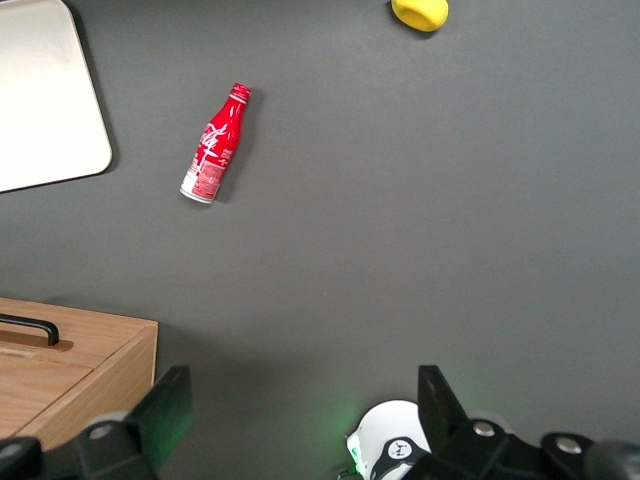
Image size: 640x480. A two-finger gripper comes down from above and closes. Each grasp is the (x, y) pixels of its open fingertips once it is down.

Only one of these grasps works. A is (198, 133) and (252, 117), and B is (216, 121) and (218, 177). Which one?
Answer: A

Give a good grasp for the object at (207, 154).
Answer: [[200, 133], [241, 153]]

